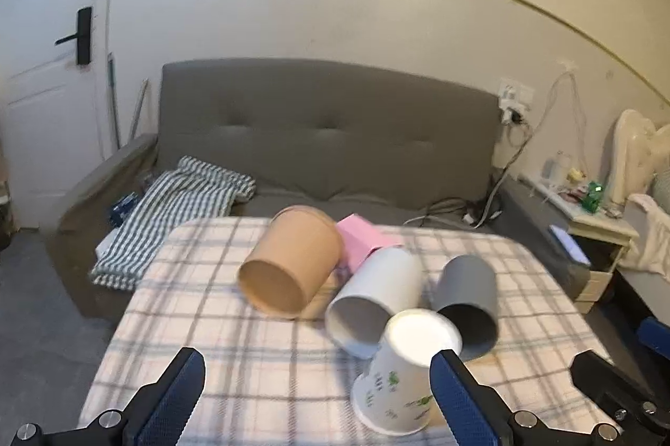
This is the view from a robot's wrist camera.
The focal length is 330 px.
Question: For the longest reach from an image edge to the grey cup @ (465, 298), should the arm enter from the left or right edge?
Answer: left

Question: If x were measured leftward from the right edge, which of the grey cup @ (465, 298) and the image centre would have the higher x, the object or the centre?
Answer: the centre

